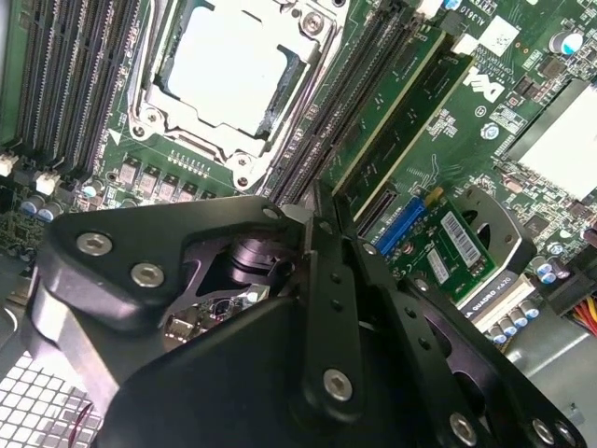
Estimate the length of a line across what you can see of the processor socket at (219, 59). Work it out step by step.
True span ≈ 6.9 cm
Endpoints: (160, 30), (308, 103)
Span in the image = √((308 - 160)² + (103 - 30)²) = 165 px
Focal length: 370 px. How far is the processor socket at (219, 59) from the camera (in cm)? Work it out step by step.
Distance = focal length · true span / span in the image = 370 · 6.9 / 165 = 15.5 cm
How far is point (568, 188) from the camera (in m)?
0.182
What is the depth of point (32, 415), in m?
0.175
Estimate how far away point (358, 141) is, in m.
0.166
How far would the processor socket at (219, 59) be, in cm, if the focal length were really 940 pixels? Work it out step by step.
Distance = focal length · true span / span in the image = 940 · 6.9 / 165 = 39.3 cm
